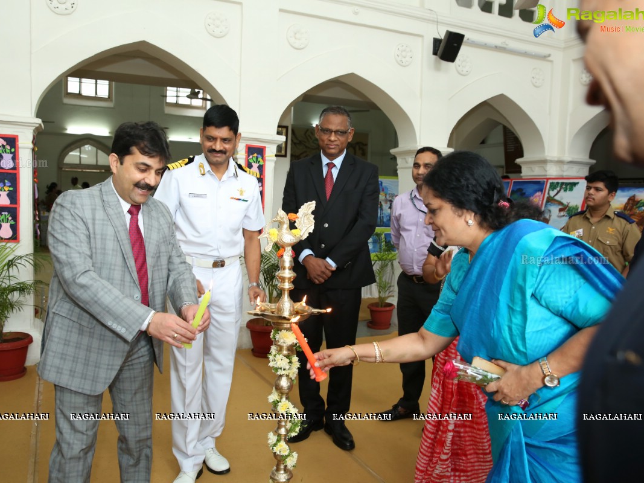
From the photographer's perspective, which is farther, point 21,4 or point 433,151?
point 21,4

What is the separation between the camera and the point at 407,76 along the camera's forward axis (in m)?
6.58

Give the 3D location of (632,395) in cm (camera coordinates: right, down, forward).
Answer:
(24, 12, 41)

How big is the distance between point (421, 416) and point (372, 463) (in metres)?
0.79

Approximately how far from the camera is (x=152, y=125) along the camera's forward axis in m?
2.22

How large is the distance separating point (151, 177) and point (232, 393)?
257 centimetres

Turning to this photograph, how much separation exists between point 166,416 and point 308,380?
1071 mm

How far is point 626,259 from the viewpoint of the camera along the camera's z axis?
466 centimetres

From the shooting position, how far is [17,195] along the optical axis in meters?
4.80

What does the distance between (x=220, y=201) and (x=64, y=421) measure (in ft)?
4.71

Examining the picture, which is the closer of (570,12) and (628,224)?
(570,12)

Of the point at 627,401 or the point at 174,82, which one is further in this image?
the point at 174,82

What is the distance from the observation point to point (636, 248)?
249cm

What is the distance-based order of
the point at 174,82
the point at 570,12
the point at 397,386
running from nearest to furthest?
the point at 570,12 → the point at 397,386 → the point at 174,82

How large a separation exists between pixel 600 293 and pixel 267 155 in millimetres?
4620

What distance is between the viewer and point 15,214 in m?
4.80

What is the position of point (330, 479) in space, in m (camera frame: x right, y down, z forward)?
(0.05, 1.36, 3.04)

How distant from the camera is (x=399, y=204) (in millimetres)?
3995

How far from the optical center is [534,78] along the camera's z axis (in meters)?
7.47

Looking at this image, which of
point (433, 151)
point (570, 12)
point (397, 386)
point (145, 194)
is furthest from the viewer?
point (397, 386)

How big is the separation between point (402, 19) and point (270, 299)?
369 cm

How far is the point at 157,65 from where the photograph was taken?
7094mm

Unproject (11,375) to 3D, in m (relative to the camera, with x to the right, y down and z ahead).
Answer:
(-2.65, 1.15, 4.51)
